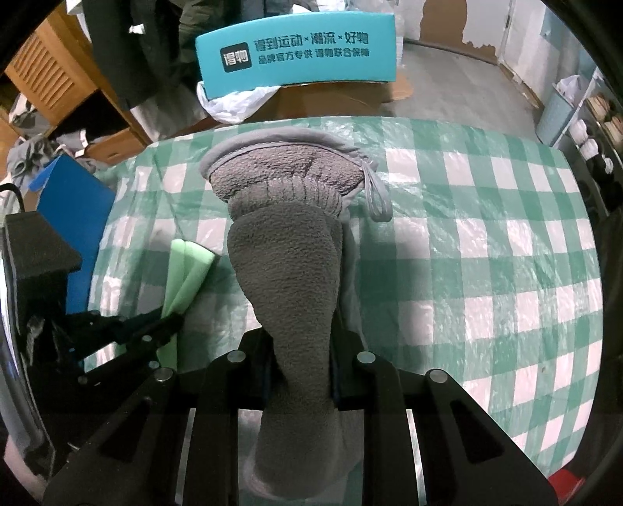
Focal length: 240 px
please estimate depth for the grey fleece slipper at pixel 288,218
Use meters.
It's 0.083 m away.
depth of point 435,113
Use meters.
I'd say 0.681 m.
What is the depth value of point 182,193? Use meters.
About 0.228 m from the camera.
Which one is more in the foreground, point 278,368 or point 468,359?
Going with point 278,368.
What depth does the camera see point 377,290 at? Use meters.
Roughly 0.179 m.
How far off is the grey fleece slipper at pixel 288,218 from point 435,113? Use meters.
approx 0.925 m
What is the distance between point 278,368 and point 377,290, measured point to point? Use meters.
Estimated: 0.121 m.
